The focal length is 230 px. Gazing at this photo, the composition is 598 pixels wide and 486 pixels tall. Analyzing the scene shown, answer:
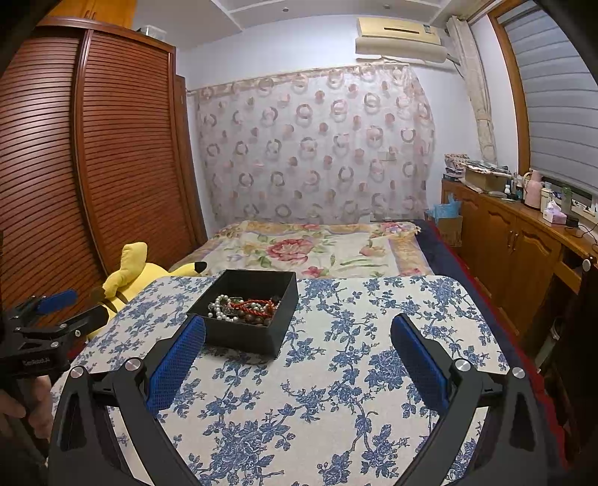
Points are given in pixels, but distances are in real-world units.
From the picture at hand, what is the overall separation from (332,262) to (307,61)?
1.910m

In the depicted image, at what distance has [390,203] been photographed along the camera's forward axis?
80.63 inches

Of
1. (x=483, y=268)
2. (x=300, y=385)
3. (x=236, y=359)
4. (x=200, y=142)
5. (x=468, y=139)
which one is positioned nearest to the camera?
(x=300, y=385)

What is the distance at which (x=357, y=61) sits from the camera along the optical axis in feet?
5.051

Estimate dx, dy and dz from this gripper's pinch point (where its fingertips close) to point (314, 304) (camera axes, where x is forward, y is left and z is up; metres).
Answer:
(0.243, -0.027, -0.050)

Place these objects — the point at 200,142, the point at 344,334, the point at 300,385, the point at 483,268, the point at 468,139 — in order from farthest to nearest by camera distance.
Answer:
the point at 200,142 → the point at 468,139 → the point at 483,268 → the point at 344,334 → the point at 300,385

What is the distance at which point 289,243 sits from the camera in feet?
4.406

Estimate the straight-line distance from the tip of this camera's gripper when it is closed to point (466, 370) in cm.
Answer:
9.3

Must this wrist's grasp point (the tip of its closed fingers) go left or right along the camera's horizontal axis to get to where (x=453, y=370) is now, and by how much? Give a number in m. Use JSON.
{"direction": "right", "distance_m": 0.053}

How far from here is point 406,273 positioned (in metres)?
0.887

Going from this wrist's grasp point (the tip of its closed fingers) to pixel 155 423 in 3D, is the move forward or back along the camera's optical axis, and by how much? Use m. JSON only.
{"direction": "back", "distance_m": 0.089}

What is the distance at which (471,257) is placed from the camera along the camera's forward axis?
1.414m

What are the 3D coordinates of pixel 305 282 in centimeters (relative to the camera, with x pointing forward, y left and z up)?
(43.0, -1.5, -5.7)

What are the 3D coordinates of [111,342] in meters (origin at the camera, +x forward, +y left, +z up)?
(0.296, 0.344, -0.167)

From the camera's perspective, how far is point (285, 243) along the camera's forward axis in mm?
1362

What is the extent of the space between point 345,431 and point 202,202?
243.1cm

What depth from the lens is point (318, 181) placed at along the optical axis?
2.095 metres

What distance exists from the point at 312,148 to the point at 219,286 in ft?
6.288

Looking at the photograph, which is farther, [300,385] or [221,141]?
[221,141]

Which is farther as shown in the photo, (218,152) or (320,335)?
(218,152)

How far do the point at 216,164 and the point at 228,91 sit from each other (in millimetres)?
783

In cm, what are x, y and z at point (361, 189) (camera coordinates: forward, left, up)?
(206.1, -59.6, 58.6)

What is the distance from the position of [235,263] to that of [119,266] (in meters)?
0.588

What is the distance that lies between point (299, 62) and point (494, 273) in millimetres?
2367

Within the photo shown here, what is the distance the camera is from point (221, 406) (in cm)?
21.1

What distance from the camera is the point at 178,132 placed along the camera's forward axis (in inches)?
45.98

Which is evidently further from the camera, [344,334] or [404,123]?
[404,123]
